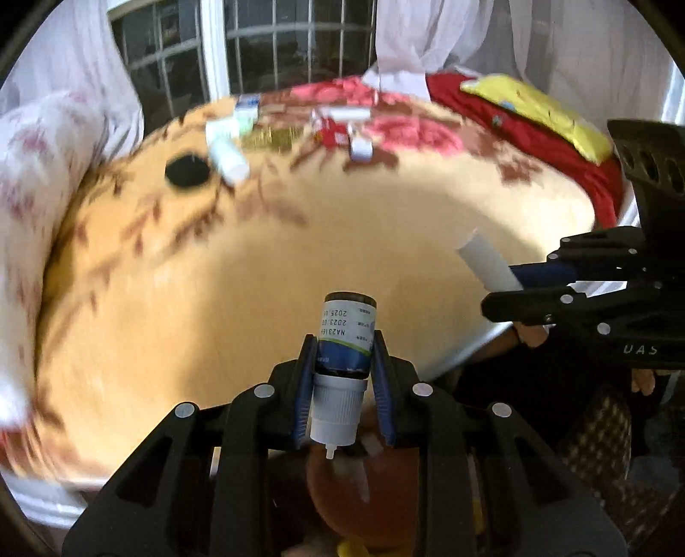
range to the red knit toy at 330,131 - 35.2 centimeters
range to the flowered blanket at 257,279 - 19.1 centimeters
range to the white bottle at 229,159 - 28.7 centimeters
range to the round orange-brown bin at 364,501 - 40.8 centimeters
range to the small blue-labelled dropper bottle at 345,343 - 10.1 centimeters
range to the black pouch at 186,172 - 26.6 centimeters
